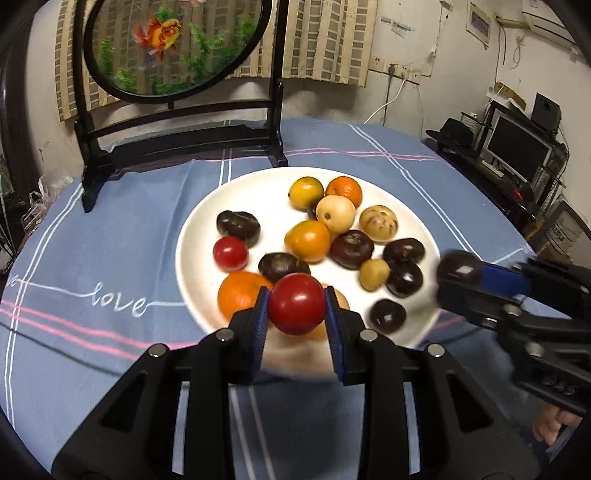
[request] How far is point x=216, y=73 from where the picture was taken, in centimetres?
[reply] Point x=216, y=73 sits about 26.7 centimetres away.
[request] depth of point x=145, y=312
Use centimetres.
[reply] That's 16.0 centimetres.
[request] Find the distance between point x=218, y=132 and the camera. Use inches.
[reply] I'd estimate 13.1 inches.
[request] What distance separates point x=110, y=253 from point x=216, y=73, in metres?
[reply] It comes to 0.291 metres.
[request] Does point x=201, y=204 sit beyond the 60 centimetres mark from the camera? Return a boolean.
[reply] false
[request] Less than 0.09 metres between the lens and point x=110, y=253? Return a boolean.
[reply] false
